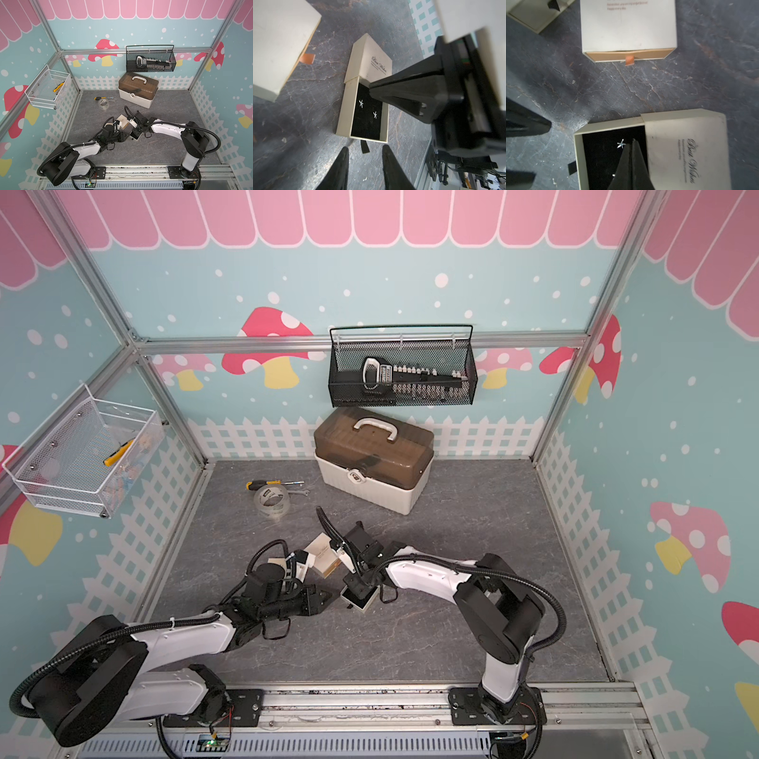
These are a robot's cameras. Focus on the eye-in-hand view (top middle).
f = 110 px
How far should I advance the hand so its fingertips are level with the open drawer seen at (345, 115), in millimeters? approx. 46 mm
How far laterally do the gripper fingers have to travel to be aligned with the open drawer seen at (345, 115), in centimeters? left 2.4 cm
